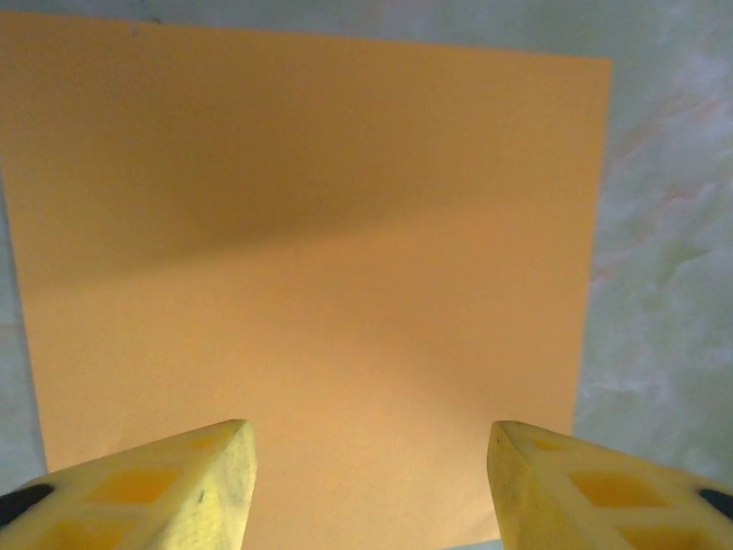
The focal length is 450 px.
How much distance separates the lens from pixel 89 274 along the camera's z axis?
137 millimetres

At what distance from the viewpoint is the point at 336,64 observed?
0.461 feet

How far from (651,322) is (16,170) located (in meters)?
0.236

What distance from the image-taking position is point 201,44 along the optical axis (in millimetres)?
131

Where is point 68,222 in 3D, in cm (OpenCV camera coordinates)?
(-8.9, -1.5, 13.2)

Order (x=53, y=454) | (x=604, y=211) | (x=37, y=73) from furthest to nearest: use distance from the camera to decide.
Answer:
(x=604, y=211) > (x=53, y=454) > (x=37, y=73)

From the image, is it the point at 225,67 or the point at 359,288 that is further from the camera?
the point at 359,288

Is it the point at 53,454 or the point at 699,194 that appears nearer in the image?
the point at 53,454

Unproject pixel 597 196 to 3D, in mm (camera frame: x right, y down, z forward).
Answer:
(89, -30, 172)

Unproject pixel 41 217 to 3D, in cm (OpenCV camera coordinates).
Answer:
(-9.5, -1.7, 13.1)

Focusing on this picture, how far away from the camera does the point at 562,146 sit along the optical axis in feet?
0.538

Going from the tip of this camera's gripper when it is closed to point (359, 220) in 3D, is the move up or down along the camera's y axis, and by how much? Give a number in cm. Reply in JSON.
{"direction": "up", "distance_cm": 4.8}

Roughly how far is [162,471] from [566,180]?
0.159 metres

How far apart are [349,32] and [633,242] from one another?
0.135 meters

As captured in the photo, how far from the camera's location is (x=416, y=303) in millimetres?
164

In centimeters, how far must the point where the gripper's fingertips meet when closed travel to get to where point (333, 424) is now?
7.7

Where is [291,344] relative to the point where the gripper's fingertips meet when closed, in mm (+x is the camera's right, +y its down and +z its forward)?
(-27, -6, 61)

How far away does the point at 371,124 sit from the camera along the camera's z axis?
0.147m

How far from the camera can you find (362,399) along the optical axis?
6.56 inches

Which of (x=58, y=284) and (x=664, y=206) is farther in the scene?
(x=664, y=206)

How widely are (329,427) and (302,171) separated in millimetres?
93

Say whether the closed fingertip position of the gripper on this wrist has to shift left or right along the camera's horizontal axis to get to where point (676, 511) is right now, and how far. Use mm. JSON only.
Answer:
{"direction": "right", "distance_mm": 40}

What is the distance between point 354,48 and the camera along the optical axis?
0.141m

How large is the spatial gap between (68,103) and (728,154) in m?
0.239

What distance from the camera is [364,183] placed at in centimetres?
15.0

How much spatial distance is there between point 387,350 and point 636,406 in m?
0.121

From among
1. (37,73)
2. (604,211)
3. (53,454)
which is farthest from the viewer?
(604,211)
